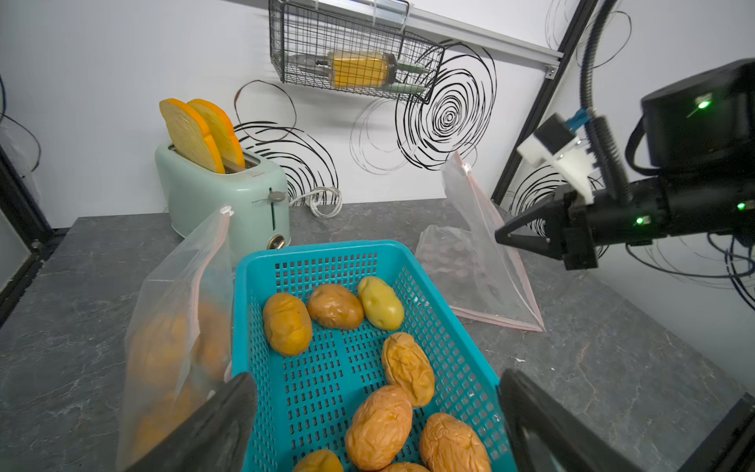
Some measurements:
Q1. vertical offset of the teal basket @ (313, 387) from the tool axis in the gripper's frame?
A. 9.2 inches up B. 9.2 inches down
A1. B. 9.2 inches down

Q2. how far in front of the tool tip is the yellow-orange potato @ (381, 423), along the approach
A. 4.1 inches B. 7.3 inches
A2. A. 4.1 inches

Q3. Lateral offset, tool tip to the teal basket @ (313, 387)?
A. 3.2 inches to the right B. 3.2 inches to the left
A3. B. 3.2 inches to the left

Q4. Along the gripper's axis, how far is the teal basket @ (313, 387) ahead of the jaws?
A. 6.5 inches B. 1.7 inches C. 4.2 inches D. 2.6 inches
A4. A. 6.5 inches

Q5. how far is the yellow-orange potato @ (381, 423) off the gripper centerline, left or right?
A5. 0.3 inches to the right

